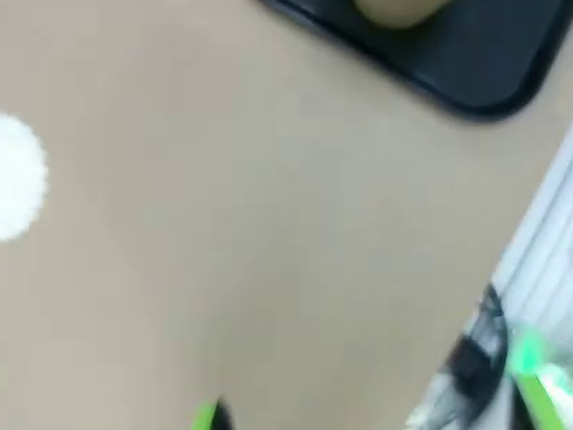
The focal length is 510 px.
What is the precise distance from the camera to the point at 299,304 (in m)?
0.376

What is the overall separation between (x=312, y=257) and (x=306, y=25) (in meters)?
0.170

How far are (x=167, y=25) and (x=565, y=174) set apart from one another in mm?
445

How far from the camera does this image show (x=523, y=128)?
1.217 ft

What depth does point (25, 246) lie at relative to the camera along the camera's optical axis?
368 millimetres

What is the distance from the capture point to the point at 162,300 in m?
0.374

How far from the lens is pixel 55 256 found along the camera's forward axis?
369 mm

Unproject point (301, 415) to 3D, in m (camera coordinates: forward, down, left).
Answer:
(0.383, 0.157, -0.009)

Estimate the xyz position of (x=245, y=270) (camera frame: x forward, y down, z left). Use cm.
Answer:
(37.3, 4.0, 3.1)

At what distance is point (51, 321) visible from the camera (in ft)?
1.223

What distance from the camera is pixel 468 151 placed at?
1.218 feet

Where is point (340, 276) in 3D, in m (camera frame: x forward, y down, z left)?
(0.375, 0.045, -0.039)

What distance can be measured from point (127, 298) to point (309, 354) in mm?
144

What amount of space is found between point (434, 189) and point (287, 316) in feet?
0.478

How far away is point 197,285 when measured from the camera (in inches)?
14.71

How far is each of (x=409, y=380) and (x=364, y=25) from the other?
0.275 metres

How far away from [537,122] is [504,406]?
30.4 cm

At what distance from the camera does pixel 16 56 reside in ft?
1.171
